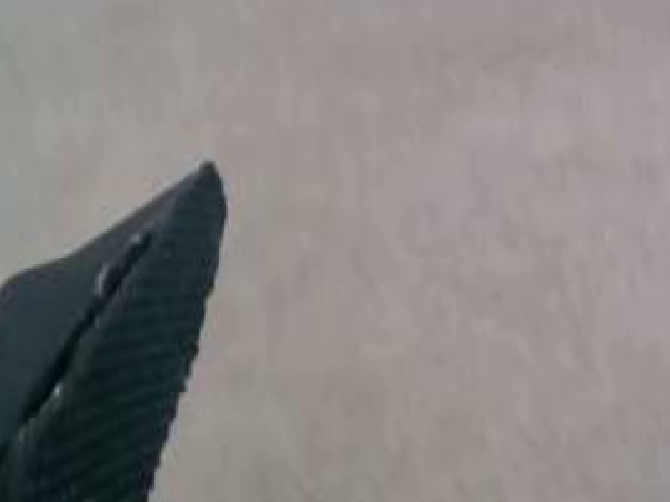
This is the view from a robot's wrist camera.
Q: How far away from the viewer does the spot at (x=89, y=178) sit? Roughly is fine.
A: around 82 cm
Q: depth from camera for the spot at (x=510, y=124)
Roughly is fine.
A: around 81 cm
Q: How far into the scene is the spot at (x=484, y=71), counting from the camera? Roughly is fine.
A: around 87 cm
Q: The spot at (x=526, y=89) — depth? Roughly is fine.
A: around 85 cm
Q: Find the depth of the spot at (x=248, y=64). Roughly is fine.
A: around 93 cm
